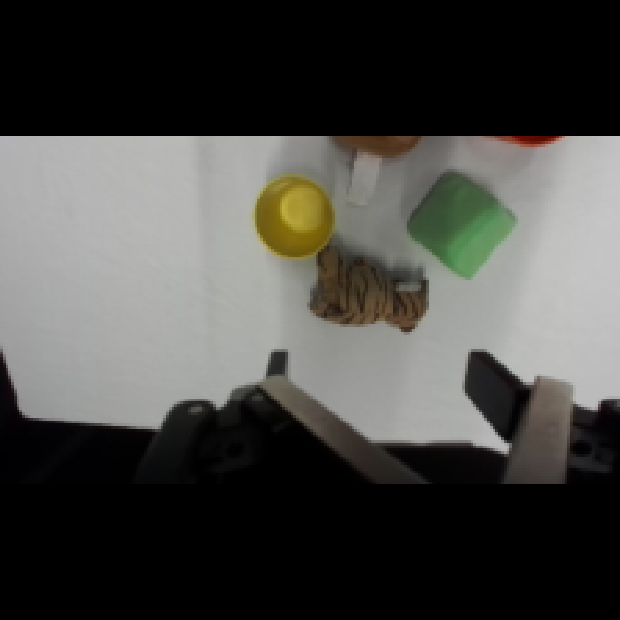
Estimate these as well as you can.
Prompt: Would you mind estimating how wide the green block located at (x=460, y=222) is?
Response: I'd estimate 8.6 centimetres.

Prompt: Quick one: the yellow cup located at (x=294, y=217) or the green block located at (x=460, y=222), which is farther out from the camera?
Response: That would be the yellow cup.

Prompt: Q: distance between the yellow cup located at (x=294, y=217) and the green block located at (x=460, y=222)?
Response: Somewhere around 18.0 centimetres.

